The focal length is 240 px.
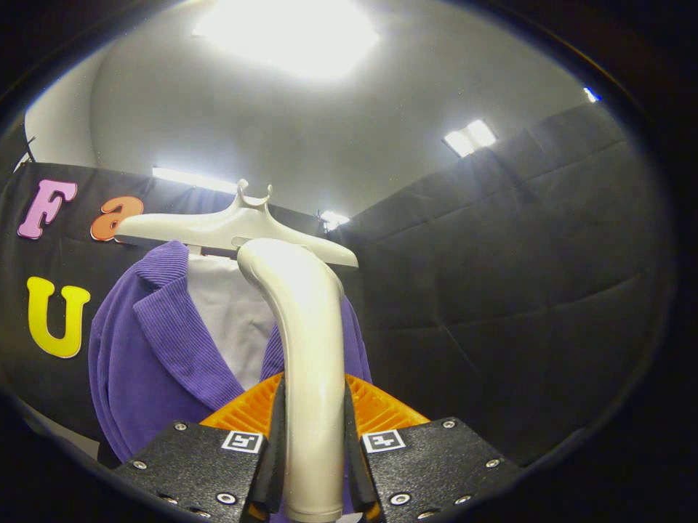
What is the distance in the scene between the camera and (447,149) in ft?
7.233

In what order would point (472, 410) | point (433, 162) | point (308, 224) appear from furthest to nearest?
point (433, 162), point (308, 224), point (472, 410)

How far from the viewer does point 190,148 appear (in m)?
1.708

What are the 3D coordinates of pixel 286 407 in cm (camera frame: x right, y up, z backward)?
(-2.7, -7.9, -8.9)

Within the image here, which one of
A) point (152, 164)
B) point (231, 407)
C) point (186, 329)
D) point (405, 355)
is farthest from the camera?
point (152, 164)

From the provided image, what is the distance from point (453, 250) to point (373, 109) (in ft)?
5.771

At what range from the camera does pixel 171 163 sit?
1.813 meters

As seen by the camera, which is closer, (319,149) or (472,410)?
(472,410)

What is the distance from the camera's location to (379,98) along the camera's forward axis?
5.038ft

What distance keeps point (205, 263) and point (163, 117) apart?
2211 mm

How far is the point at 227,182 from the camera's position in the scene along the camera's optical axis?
2379 millimetres

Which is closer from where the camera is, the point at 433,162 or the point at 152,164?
the point at 152,164

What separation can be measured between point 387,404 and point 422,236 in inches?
30.24

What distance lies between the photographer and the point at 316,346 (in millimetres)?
111

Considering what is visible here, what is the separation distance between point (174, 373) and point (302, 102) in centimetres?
211.0

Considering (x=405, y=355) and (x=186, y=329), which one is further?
(x=405, y=355)

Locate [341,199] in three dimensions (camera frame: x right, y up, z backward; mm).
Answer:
(-83, 947, -3074)

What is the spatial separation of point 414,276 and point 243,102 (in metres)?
1.930

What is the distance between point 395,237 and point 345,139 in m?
1.687

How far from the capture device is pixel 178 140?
154.1 cm

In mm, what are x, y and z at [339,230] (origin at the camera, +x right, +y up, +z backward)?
(-47, 179, -1193)

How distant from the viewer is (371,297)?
88.7cm

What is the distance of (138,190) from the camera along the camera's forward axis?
2.180 ft
